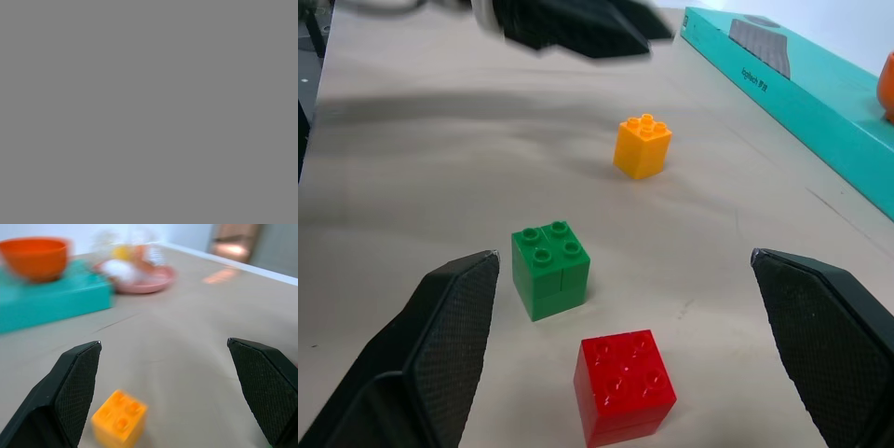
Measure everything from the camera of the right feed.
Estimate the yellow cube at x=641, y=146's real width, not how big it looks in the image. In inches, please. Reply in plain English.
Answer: The yellow cube at x=641, y=146 has a width of 1.5 inches.
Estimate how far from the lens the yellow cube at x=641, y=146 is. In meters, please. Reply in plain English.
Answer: From the lens, the yellow cube at x=641, y=146 is about 0.264 meters away.
